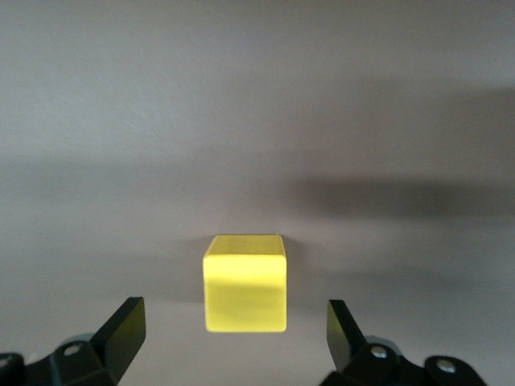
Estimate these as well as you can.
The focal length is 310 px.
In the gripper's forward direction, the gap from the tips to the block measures 0.7 inches.
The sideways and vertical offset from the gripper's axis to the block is 0.1 inches right and 0.2 inches up.
